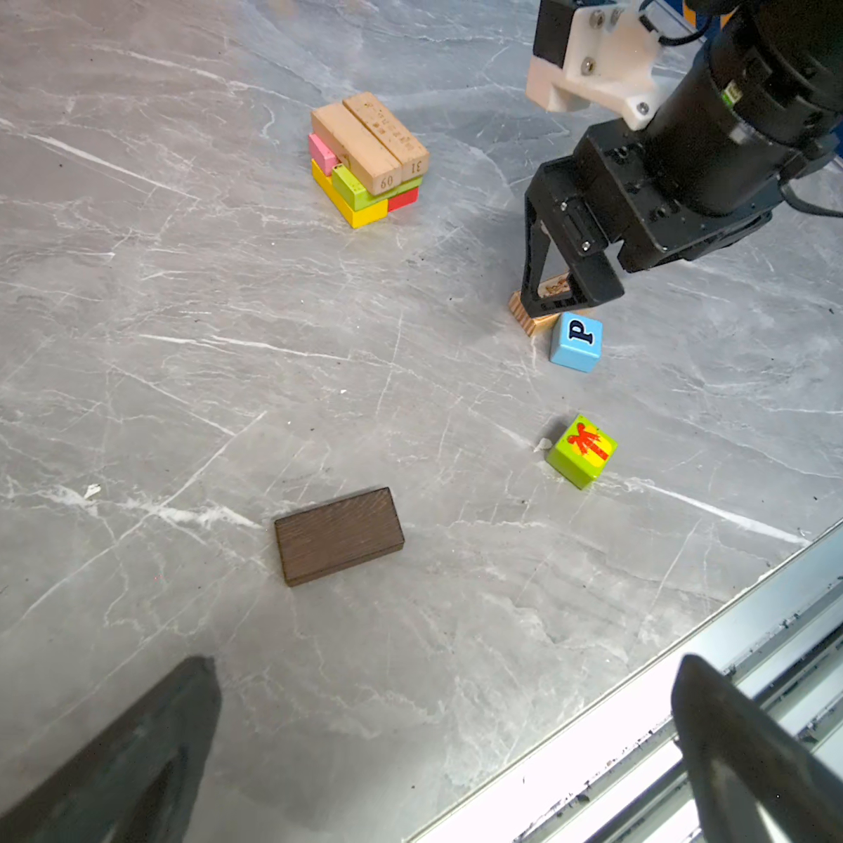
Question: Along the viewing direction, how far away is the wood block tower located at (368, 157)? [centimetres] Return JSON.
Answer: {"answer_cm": 32.1}

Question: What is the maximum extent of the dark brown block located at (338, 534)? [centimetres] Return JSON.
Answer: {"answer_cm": 6.0}

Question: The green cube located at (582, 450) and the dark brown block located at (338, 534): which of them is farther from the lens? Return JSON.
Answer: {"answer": "green cube"}

